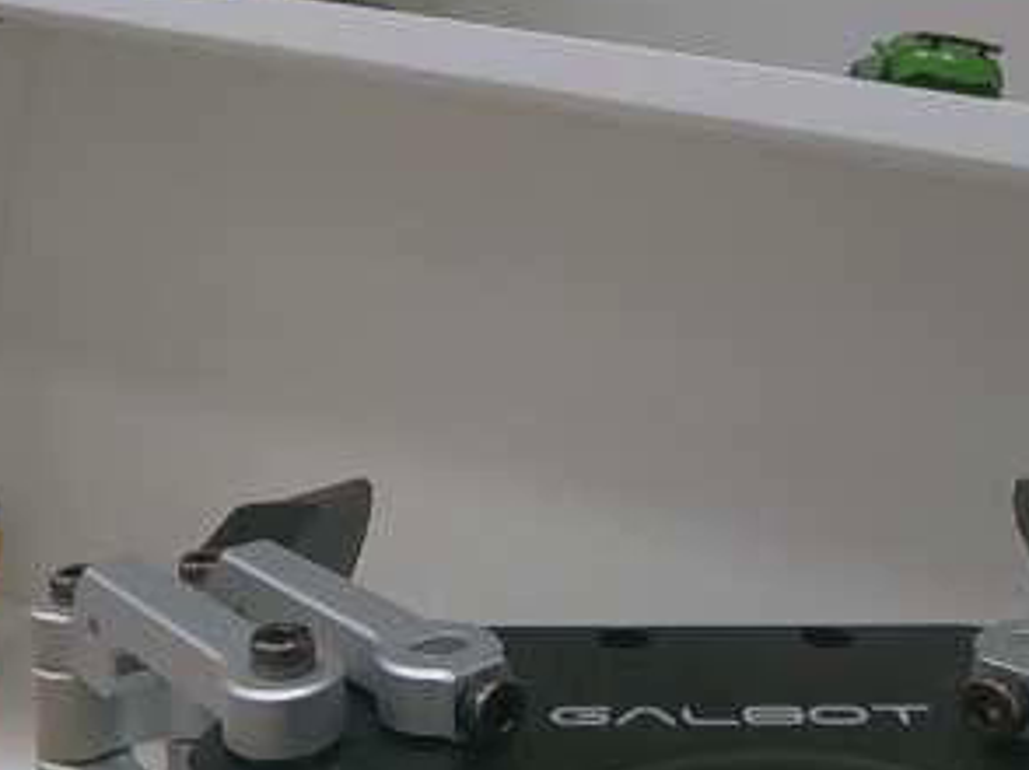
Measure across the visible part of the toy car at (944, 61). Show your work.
True size ≈ 4.7 cm
Opposite edges: (868, 50), (1003, 71)
Size in the image = √((1003 − 868)² + (71 − 50)²) = 137 px
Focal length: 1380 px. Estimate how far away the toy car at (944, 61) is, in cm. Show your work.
Depth = focal length × true size / size in the image = 1380 × 4.7 / 137 = 47.3 cm
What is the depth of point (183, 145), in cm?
76.4
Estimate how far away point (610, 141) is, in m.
0.687
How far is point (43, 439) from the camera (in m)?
0.788
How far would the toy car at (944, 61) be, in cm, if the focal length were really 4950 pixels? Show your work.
Depth = focal length × true size / size in the image = 4950 × 4.7 / 137 = 169.8 cm
